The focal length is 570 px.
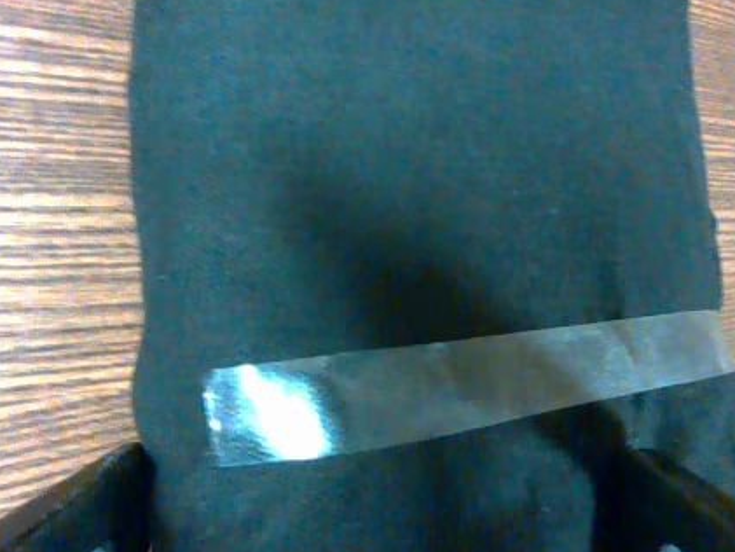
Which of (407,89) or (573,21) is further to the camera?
(573,21)

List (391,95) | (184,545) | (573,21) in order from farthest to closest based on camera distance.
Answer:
1. (573,21)
2. (391,95)
3. (184,545)

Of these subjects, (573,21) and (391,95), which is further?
(573,21)

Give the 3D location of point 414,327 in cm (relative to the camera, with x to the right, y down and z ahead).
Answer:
(0.9, 1.0, 11.0)

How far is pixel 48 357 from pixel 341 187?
0.059 m

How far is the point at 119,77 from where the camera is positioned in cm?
10.7

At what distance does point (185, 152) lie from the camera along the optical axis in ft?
0.337

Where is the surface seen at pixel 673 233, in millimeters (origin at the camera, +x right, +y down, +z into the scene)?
(88, -12, 157)

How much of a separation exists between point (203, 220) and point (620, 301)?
98mm

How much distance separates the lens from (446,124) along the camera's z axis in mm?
118

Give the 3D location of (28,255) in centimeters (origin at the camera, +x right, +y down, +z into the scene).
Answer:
(-5.8, -0.4, 10.0)

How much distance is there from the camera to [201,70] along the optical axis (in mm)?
104

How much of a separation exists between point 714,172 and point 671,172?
40 mm

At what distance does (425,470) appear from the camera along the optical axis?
3.95 inches

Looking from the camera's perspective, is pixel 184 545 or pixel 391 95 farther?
pixel 391 95

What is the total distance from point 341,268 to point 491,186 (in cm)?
3.9

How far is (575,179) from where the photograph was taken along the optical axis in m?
0.132

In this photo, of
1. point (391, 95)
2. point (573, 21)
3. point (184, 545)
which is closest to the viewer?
point (184, 545)

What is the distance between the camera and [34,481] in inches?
3.93

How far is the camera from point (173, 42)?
104mm

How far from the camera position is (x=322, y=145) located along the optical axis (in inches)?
4.20

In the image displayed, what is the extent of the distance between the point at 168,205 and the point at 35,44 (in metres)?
0.037
